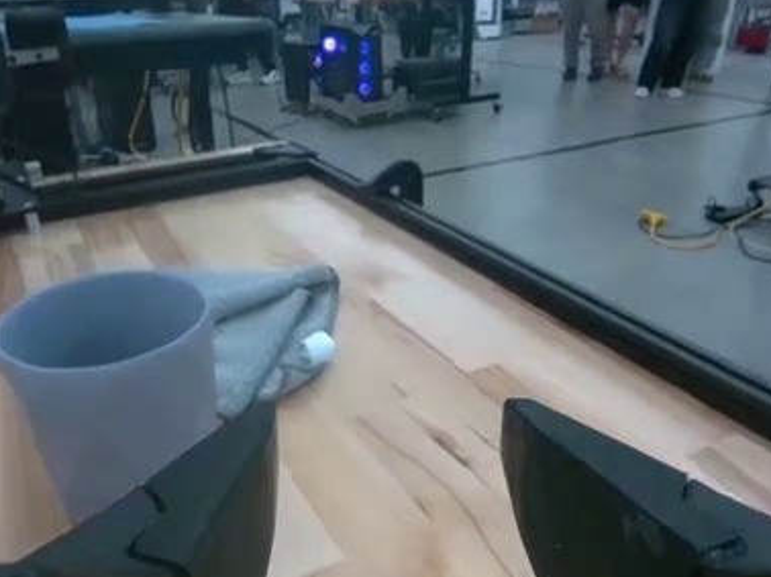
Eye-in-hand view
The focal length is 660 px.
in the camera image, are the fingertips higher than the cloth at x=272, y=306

Nope

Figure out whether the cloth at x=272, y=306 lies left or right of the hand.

Left

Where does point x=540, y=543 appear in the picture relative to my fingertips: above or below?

Below

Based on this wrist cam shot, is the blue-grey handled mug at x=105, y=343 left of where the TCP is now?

Yep

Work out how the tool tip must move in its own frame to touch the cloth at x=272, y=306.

Left by 4.9 centimetres, down by 10.5 centimetres, forward by 33.6 centimetres

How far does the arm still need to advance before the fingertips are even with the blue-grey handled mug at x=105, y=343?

~19.9 centimetres

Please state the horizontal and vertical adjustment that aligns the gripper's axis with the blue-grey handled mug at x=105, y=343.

Left by 11.8 centimetres, down by 7.3 centimetres

